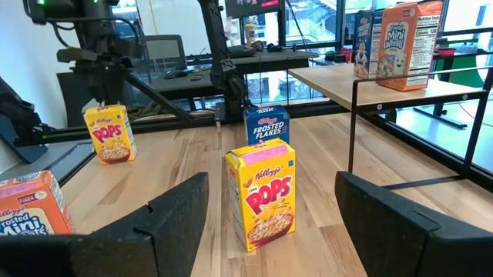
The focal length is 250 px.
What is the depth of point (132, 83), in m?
0.678
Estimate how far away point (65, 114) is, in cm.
313.1
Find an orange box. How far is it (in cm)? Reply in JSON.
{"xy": [35, 215], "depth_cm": 25.9}
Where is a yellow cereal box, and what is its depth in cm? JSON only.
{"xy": [260, 162], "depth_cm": 27.1}
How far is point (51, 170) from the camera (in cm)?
56.0
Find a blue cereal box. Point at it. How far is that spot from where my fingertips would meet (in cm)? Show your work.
Where the fingertips would meet: at (275, 181), depth ≈ 10.9 cm
Blue cereal box: at (266, 119), depth ≈ 42.4 cm
Ahead = object depth - fingertip depth = 42.4 - 10.9 = 31.5 cm
Right of the fingertips ≈ 1.5 cm
Down from the fingertips ≈ -5.2 cm
Distance = √(ahead² + right² + down²) = √(31.5² + 1.5² + (-5.2)²) = 32.0 cm
